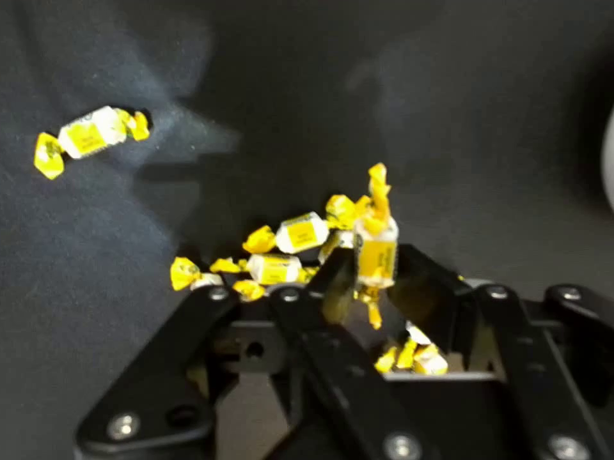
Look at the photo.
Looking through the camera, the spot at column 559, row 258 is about 10.8 inches away.
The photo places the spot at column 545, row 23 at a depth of 8.8 inches.
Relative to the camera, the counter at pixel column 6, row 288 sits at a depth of 8.9 inches.
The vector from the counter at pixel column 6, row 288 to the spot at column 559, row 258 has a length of 11.7 inches.
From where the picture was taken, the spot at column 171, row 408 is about 3.3 inches away.
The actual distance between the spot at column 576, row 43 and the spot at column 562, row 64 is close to 0.4 inches.
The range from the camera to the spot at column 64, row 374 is 9.8 inches.
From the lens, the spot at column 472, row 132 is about 9.3 inches away.
